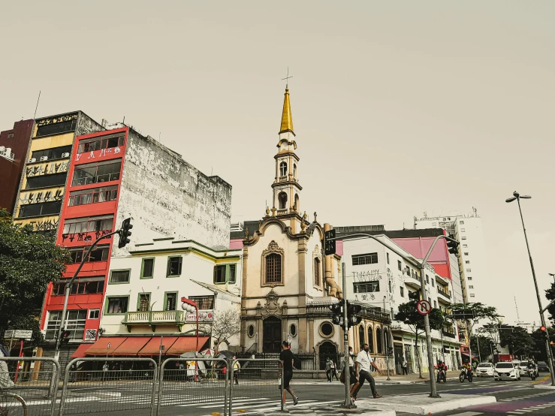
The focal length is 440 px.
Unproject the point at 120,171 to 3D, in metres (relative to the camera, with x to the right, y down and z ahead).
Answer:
(-15.58, -3.62, 44.16)

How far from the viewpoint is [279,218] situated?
44.2m

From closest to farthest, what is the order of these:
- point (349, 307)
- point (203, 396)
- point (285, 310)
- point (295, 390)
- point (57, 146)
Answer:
1. point (203, 396)
2. point (349, 307)
3. point (295, 390)
4. point (285, 310)
5. point (57, 146)

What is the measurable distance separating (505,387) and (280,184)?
90.2 feet

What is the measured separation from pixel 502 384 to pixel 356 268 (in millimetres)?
25807

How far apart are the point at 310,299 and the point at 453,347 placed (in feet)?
147

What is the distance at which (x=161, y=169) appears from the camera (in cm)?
4962

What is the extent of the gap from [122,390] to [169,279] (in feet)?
102

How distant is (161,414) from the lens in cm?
984

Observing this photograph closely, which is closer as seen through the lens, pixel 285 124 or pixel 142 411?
pixel 142 411

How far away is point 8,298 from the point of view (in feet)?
114

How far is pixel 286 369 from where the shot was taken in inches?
504

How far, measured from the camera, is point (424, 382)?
30.9 meters

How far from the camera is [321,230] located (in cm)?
4581

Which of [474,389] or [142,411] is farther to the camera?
[474,389]

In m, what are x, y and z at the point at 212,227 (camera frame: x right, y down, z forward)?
(-8.23, 2.41, 56.03)

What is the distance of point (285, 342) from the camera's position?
13992mm

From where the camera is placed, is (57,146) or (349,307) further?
(57,146)

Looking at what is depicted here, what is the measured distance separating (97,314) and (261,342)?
1507 centimetres

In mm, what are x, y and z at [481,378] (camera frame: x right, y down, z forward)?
(18432, 15405, 40281)

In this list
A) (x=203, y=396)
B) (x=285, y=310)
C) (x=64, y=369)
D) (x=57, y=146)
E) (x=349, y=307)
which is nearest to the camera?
(x=64, y=369)

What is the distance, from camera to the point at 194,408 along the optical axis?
1078 cm

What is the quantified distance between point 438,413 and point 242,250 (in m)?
32.0
